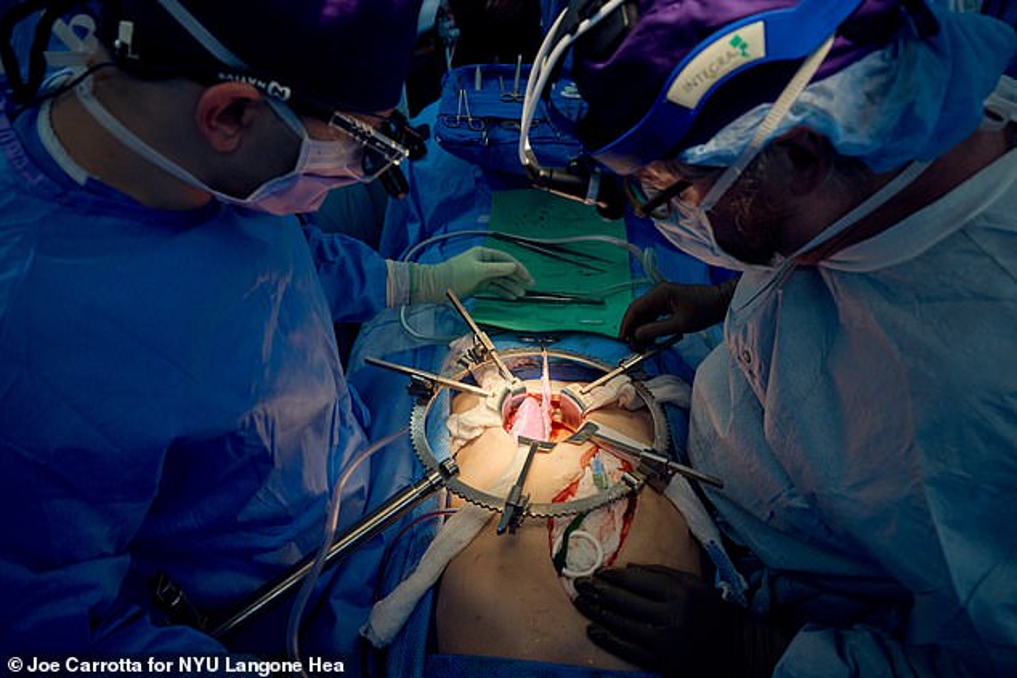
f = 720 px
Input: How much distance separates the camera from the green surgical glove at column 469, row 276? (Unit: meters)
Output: Estimated at 0.923 m.
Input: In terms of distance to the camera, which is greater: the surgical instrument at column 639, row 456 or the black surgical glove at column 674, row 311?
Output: Farther: the black surgical glove
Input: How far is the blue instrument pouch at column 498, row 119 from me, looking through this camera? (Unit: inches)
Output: Close to 45.0 in.
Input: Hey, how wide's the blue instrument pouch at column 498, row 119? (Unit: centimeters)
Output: Approximately 23.3 cm.
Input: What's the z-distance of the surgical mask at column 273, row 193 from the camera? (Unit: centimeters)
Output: The depth is 56.3 cm.
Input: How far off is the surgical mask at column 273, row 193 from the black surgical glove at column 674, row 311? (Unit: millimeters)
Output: 500 mm
